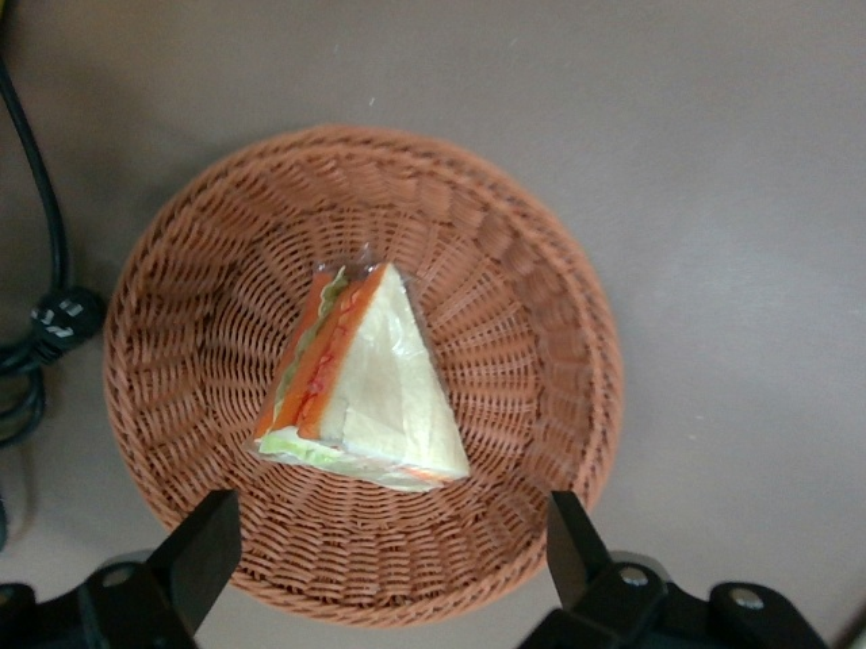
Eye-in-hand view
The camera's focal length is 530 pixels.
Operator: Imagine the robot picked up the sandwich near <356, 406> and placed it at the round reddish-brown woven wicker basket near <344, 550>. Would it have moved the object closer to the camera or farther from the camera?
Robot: farther
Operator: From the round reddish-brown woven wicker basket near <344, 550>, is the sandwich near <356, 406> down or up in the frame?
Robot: up
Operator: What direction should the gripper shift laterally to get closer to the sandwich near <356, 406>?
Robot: left
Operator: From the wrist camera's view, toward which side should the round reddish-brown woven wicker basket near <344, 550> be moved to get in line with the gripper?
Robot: right
